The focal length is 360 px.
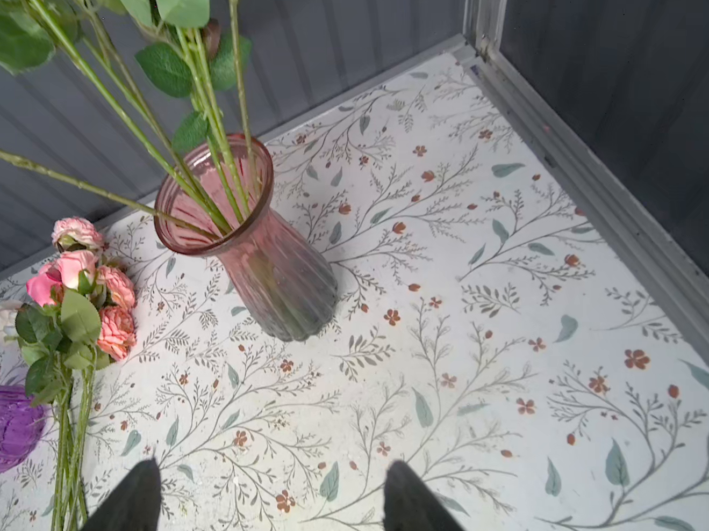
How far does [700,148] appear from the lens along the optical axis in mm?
384

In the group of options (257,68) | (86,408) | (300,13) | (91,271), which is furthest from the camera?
(257,68)

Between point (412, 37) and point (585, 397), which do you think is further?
point (412, 37)

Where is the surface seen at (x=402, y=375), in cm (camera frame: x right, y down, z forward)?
(4.3, 10.4, 38.4)

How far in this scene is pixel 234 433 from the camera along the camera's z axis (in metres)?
0.38

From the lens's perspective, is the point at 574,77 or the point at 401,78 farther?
the point at 401,78

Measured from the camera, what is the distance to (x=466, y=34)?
0.60m

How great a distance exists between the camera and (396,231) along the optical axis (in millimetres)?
456

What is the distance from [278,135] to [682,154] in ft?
1.48

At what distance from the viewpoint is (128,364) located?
1.442 feet

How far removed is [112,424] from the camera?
40.7 centimetres

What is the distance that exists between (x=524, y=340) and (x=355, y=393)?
0.17 metres

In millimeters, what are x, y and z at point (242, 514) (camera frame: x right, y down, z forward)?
(-115, 239, 347)

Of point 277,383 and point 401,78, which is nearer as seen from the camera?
point 277,383

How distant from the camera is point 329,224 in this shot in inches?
18.81

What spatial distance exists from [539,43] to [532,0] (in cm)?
4.6

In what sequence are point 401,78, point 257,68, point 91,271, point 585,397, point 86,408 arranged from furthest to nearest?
point 401,78 → point 257,68 → point 91,271 → point 86,408 → point 585,397

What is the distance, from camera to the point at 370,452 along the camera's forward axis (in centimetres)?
35.8

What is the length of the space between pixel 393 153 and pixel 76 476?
56.5 centimetres

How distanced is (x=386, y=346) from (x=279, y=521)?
0.20 m

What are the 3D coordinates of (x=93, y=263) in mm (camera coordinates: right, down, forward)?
(-359, -3, 434)

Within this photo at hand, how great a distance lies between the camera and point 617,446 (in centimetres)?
33.9

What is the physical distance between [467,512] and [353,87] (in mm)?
545
